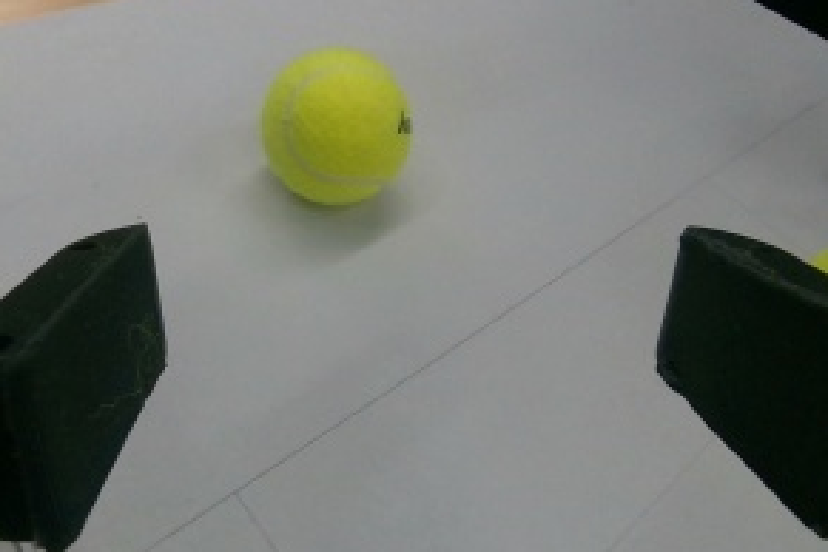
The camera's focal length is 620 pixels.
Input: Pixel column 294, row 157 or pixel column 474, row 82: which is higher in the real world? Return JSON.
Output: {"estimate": "pixel column 294, row 157"}
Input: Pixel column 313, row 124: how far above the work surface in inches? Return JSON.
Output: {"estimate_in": 2.0}
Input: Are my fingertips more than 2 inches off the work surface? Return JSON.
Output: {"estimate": true}
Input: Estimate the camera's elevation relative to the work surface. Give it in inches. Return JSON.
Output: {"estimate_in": 8.0}
